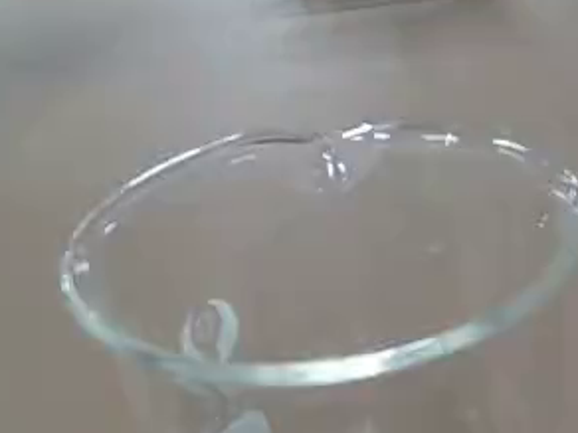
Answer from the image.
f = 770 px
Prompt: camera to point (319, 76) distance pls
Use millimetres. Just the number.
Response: 511

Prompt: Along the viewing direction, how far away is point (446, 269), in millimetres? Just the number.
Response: 172

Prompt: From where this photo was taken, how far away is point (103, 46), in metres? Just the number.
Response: 0.697

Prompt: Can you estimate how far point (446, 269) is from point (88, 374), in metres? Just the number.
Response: 0.145

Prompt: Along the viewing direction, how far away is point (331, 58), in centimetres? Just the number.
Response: 54.4

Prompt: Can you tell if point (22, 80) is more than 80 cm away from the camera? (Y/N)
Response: N.

